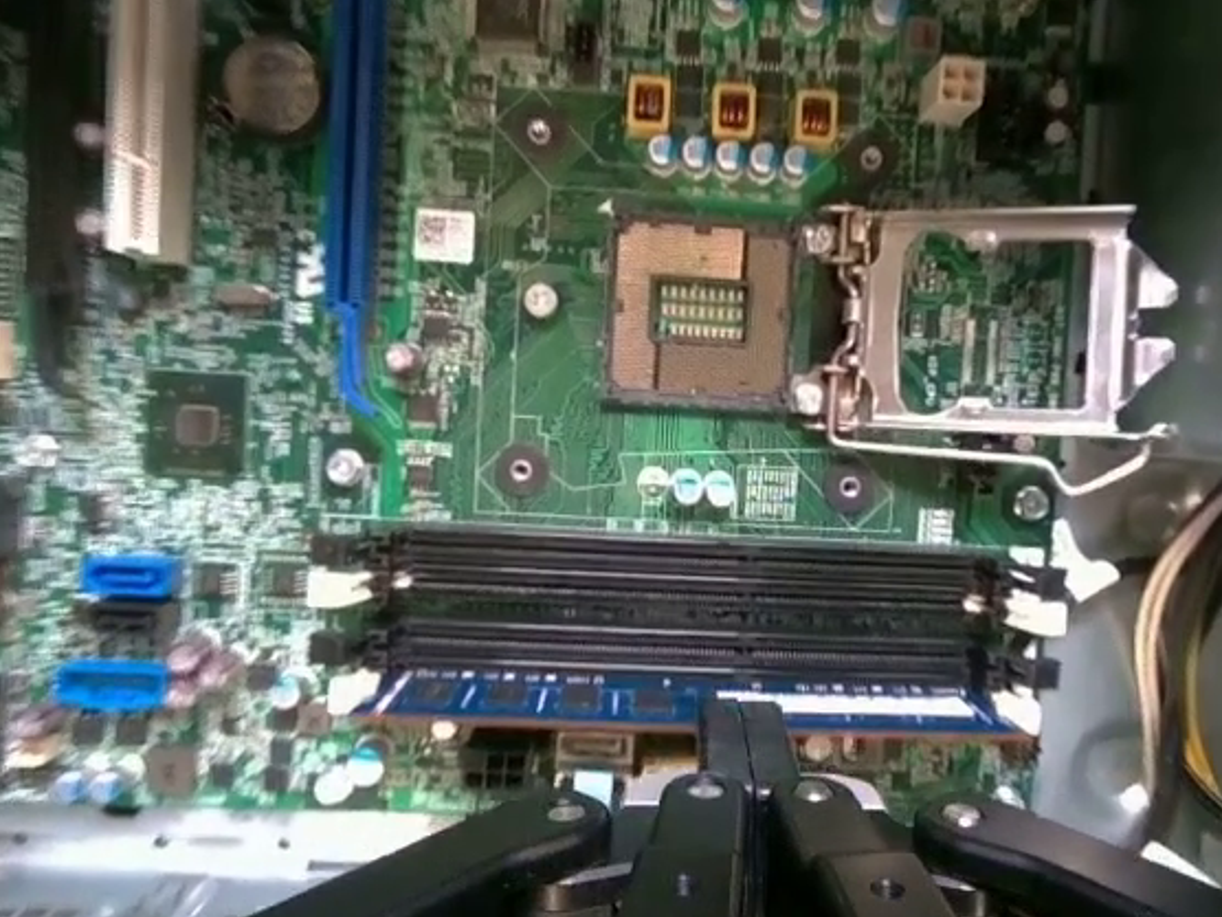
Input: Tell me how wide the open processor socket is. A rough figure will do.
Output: Approx. 39 mm
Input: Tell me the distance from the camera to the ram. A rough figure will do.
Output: Approx. 186 mm
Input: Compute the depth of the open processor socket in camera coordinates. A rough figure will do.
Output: Approx. 195 mm
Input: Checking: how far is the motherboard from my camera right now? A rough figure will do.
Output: Approx. 195 mm
